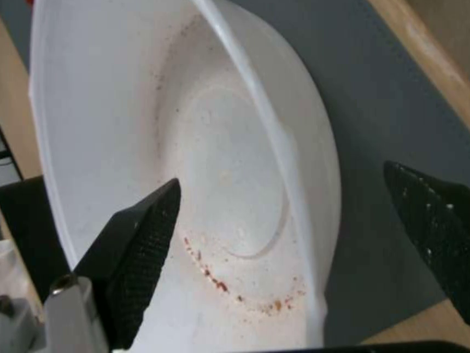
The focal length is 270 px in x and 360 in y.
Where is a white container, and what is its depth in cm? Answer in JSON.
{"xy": [160, 82], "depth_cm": 24.9}
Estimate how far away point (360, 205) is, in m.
0.20
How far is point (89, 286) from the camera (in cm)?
7.6
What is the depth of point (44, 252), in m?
0.46
